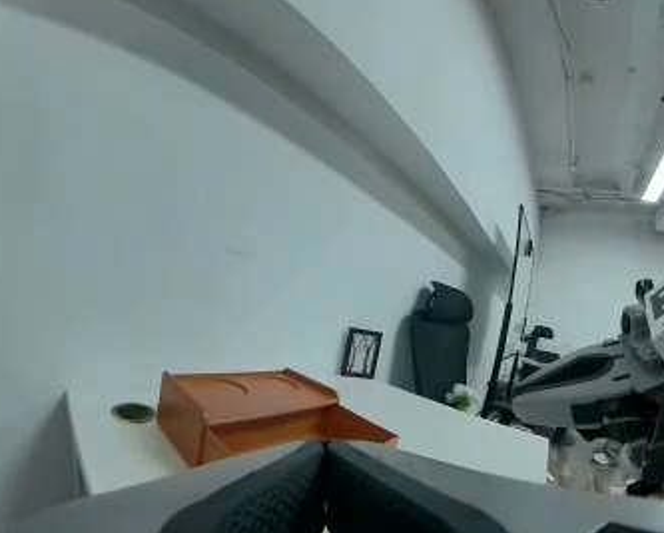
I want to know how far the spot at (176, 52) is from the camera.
I'd say 1.7 feet.

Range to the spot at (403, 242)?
4.2 feet from the camera.

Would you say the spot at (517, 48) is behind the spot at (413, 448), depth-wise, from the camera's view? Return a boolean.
True

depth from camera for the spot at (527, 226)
It's about 6.8 feet away.

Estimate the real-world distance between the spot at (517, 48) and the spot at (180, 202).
roughly 10.6 feet

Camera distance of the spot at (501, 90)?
The camera is 6.8 feet from the spot at (501, 90).

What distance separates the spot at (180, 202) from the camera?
I'd say 1.8 feet.

